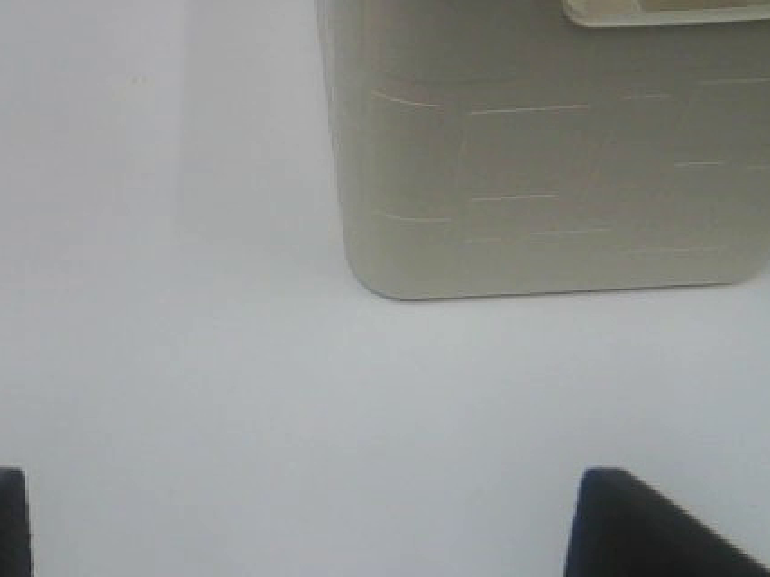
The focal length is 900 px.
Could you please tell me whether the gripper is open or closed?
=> The gripper is open.
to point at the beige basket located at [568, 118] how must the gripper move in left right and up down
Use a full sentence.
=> To point right at the beige basket located at [568, 118], I need to shift 11.0 cm right and 1.3 cm up.
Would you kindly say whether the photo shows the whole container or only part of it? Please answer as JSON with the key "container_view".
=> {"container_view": "partial"}
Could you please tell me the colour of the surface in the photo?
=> The surface is white.
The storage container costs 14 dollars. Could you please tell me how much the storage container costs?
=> The storage container costs 14 dollars.
